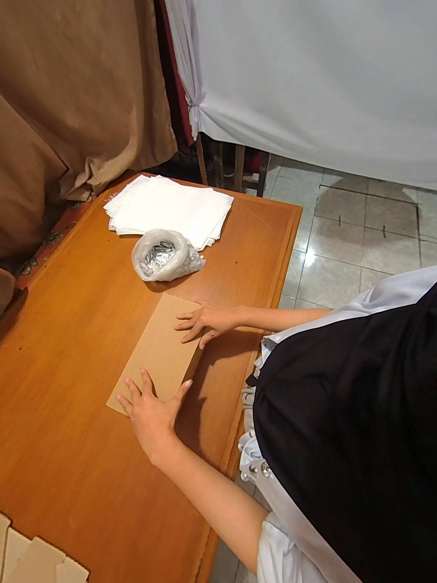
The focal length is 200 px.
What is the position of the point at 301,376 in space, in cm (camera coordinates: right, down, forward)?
(9.6, 9.9, 23.5)

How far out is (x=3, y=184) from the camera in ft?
1.889

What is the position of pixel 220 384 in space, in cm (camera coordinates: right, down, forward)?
(0.5, 24.0, 51.9)

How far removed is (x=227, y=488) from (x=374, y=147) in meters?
1.173

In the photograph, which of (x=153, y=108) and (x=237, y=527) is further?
(x=153, y=108)

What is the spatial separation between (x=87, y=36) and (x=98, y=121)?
18.9 centimetres

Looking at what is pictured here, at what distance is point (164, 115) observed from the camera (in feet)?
2.956

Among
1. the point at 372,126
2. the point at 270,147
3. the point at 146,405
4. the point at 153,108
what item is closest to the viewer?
the point at 146,405

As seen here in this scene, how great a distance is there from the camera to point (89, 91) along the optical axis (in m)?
0.610

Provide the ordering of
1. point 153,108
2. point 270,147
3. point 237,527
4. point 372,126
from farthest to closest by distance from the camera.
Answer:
point 270,147
point 153,108
point 372,126
point 237,527

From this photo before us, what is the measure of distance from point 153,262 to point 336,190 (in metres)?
2.034

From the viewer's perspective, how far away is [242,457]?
33.4 centimetres

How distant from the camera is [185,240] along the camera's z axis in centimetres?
60.7

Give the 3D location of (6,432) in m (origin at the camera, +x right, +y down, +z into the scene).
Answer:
(-0.517, 0.344, 0.492)

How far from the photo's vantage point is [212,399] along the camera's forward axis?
0.506 metres

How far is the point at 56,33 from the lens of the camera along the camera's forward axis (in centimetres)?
50.6

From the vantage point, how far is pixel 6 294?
2.021 ft

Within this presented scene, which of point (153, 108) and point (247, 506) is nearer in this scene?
point (247, 506)

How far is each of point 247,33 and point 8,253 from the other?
106.9cm

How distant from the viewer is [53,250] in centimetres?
75.4

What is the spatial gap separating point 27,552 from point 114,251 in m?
0.725

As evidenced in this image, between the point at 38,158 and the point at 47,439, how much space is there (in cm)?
79.3

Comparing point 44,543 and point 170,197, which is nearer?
point 44,543
